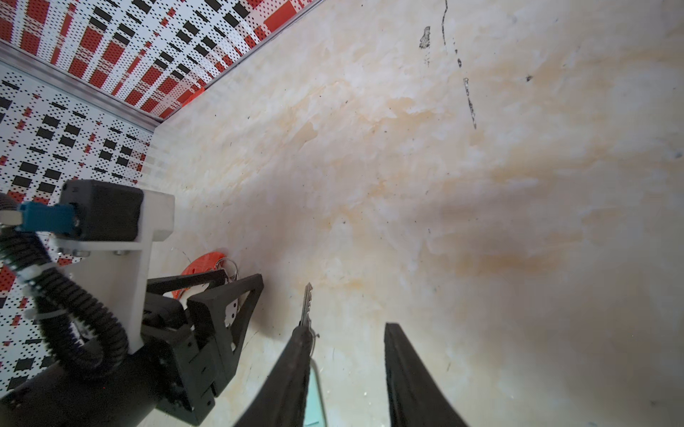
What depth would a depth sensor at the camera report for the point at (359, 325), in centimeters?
17.2 cm
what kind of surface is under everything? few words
Pale surface with brownish blotches
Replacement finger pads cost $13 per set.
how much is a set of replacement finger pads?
A set costs $13.
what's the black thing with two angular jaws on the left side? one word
Gripper
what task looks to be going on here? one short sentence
Robot arms seem to be handling small flat items, possibly tags.
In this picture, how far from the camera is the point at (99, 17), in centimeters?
44.2 cm
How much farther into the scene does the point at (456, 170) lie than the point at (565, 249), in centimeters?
4.2 cm
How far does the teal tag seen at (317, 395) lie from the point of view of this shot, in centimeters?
17.3 cm
